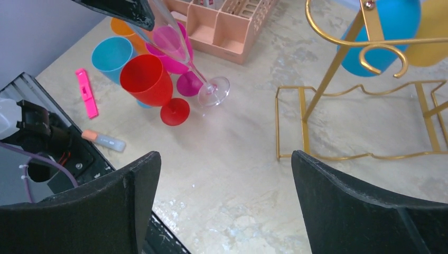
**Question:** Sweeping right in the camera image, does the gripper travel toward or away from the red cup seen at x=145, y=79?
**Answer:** away from

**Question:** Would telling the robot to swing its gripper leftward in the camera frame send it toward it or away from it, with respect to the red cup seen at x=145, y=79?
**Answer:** toward it

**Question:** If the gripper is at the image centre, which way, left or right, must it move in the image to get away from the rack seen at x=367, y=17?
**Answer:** left

